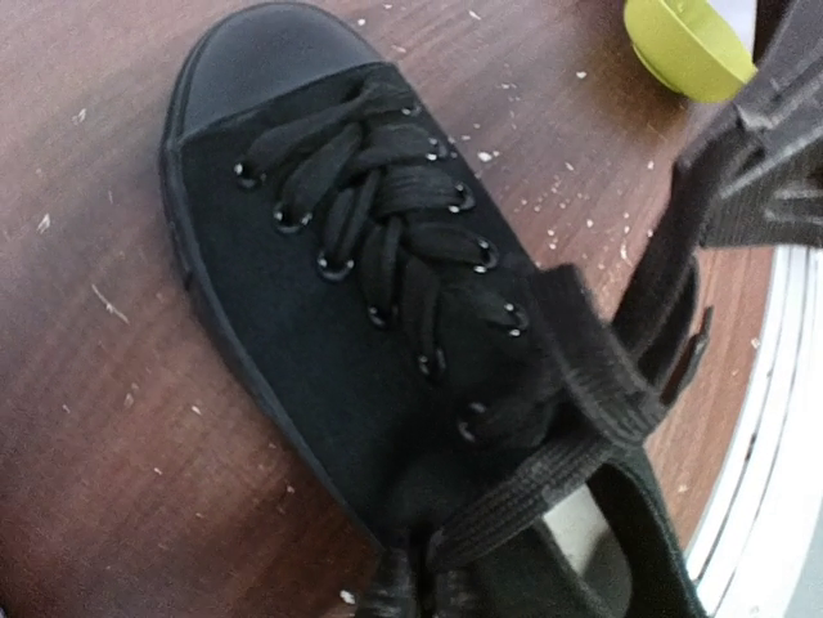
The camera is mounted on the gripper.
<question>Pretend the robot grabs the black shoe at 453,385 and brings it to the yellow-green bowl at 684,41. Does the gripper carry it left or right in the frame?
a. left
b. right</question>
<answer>b.</answer>
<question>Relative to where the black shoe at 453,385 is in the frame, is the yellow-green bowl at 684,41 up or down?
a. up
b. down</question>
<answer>a.</answer>
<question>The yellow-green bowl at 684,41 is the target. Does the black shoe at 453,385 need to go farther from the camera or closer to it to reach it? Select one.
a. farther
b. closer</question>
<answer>a.</answer>
